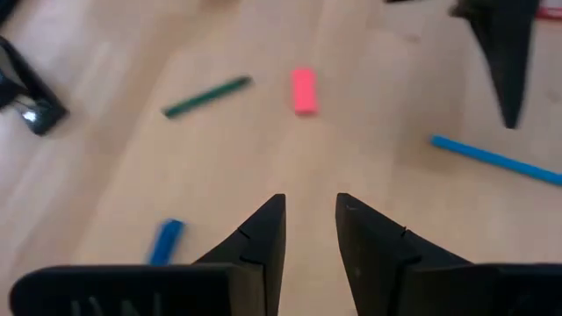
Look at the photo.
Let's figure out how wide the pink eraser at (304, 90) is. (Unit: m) 0.021m
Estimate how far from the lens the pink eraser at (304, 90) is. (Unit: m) Depth: 0.257m.
